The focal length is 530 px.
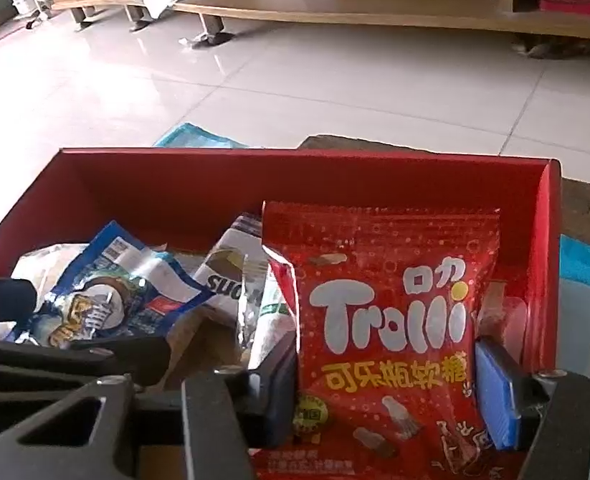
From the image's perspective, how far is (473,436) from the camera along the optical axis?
0.12 m

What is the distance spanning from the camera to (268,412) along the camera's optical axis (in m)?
0.10

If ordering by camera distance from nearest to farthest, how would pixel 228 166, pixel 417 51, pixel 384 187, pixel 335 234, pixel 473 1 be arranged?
pixel 335 234, pixel 384 187, pixel 228 166, pixel 473 1, pixel 417 51

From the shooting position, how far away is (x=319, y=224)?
147mm

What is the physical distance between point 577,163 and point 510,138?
0.354ft

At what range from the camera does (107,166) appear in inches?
11.66

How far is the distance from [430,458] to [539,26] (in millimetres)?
760

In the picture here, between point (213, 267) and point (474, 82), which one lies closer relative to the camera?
point (213, 267)

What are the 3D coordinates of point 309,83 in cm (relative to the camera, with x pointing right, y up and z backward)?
(2.2, 28.6, -95.5)

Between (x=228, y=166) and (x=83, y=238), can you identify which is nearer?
(x=228, y=166)

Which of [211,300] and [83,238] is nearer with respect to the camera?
[211,300]

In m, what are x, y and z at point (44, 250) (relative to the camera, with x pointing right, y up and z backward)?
(-0.128, -0.006, -0.251)

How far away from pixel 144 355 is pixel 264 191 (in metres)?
0.12

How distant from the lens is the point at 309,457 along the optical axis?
0.12 metres

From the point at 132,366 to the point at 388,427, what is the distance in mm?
83

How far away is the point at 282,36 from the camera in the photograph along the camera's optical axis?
111.9 cm

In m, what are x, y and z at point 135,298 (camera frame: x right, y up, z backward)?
(-0.065, -0.024, -0.211)

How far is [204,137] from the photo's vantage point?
41.9 centimetres

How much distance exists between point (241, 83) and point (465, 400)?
3.208 ft

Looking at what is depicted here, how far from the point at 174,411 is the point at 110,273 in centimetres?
14.4

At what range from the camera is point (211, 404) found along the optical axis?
86 millimetres

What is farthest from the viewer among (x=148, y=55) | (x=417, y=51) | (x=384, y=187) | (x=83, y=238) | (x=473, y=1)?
(x=148, y=55)

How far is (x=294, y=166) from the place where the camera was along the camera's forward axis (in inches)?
9.69
